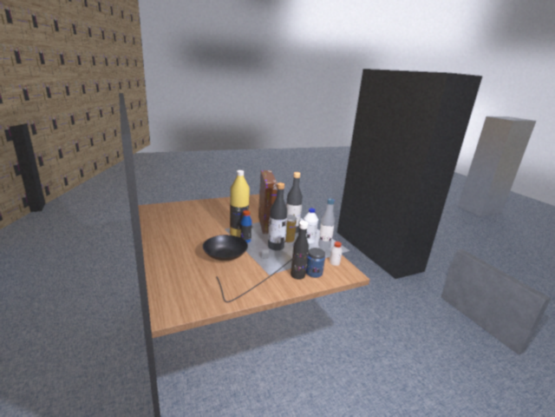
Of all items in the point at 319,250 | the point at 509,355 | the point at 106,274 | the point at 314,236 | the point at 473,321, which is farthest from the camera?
the point at 106,274

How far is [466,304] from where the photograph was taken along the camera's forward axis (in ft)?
6.966

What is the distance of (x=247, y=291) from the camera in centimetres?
116.4

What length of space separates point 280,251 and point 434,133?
1328 mm

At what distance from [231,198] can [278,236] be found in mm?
278

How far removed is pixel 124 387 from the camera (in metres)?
1.506

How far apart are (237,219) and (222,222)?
0.195 meters

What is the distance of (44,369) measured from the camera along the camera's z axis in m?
1.563

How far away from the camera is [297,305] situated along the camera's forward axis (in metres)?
2.122

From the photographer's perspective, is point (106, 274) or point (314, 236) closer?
point (314, 236)

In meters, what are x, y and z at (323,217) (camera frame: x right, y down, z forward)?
(0.208, 0.041, 1.454)

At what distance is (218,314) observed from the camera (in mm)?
1053

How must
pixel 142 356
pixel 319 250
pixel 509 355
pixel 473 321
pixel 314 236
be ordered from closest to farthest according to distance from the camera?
pixel 319 250 < pixel 314 236 < pixel 142 356 < pixel 509 355 < pixel 473 321

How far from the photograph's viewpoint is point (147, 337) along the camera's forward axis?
95.9cm

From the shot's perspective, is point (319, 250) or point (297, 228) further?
point (297, 228)

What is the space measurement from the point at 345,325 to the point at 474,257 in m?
0.942

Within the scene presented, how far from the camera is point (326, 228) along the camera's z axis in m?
1.455

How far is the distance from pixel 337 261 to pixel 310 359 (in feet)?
2.258

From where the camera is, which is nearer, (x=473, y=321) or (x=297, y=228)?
(x=297, y=228)

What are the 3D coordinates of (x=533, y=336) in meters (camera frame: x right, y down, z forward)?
(1.591, 0.794, 2.010)

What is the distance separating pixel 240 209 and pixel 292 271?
399 mm

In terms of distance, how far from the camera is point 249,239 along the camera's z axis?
1.493 meters

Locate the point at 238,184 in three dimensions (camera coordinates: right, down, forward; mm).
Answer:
(-177, -107, 1451)
